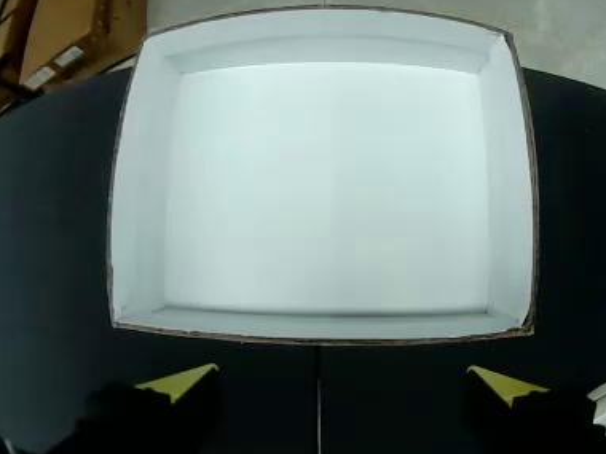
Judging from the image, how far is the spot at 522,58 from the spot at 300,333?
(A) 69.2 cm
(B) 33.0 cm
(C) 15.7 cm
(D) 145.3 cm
D
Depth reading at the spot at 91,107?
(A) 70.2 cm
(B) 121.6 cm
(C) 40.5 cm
C
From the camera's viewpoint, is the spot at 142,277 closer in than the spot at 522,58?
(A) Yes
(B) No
A
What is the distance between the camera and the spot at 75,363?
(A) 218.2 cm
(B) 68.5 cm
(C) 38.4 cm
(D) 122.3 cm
C
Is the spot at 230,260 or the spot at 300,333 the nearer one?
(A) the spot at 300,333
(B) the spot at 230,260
A
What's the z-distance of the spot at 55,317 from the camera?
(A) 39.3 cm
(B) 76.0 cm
A
